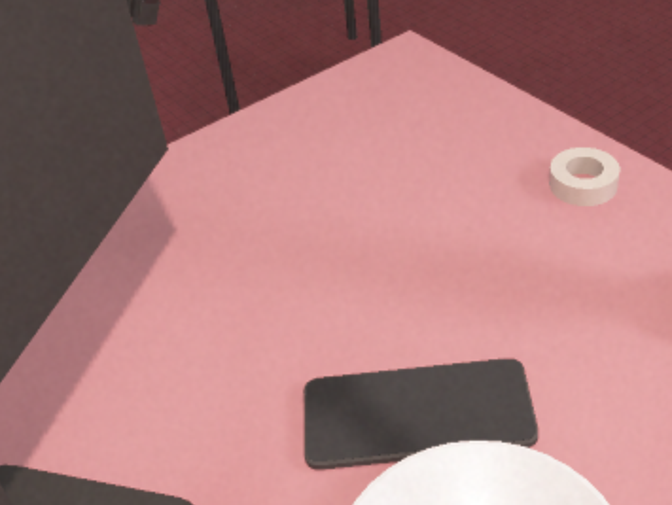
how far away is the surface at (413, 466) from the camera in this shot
The surface at (413, 466) appears at a camera distance of 0.590 m.
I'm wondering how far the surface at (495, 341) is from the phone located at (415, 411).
Straight-line distance, the phone located at (415, 411) to the surface at (495, 341): 0.091 m.
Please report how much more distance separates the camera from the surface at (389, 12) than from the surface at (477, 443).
With the surface at (477, 443) set to zero depth, the surface at (389, 12) sits at 2.282 m.
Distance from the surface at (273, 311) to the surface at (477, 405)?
The real-world distance between the surface at (477, 405) and the surface at (273, 311) is approximately 0.187 m.
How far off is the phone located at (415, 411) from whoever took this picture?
The scene depth at the phone located at (415, 411) is 0.639 m.
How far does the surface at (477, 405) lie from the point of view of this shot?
The depth of the surface at (477, 405) is 0.636 m.
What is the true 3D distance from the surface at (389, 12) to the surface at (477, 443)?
Taking depth into account, the surface at (389, 12) and the surface at (477, 443) are 2.437 m apart.
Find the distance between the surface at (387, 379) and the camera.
The estimated depth of the surface at (387, 379) from the camera is 0.663 m.
